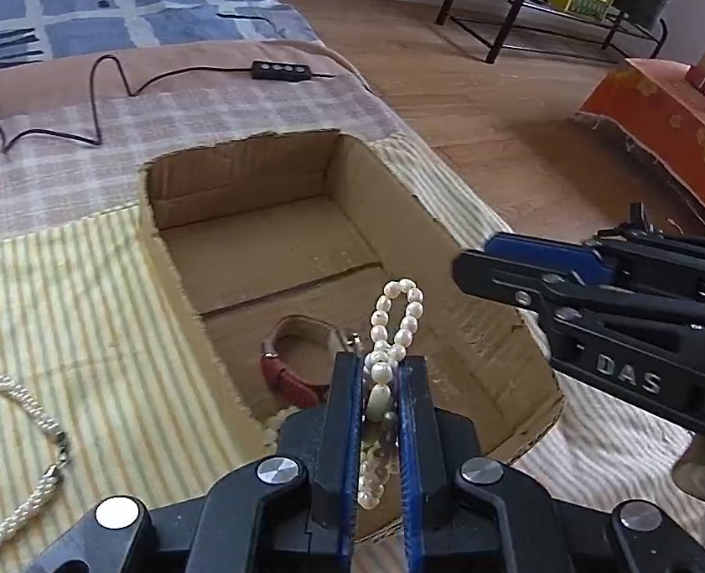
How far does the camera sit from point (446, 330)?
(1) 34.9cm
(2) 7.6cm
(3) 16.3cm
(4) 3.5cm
1
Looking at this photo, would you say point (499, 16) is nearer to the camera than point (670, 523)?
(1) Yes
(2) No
2
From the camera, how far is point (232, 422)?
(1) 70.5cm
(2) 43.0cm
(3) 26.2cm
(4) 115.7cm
3
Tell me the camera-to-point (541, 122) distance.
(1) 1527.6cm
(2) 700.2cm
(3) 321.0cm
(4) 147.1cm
4
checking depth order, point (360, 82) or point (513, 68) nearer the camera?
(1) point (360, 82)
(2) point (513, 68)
1
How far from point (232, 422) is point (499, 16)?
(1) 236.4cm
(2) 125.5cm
1
